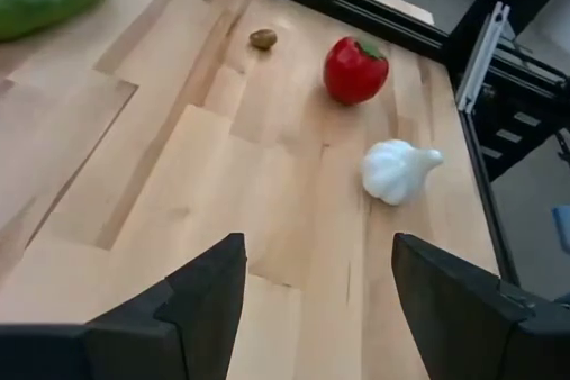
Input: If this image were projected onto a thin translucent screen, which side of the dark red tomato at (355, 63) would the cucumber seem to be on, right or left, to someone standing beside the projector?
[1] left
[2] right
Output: 1
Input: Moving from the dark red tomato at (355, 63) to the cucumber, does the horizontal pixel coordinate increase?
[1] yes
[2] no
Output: 2
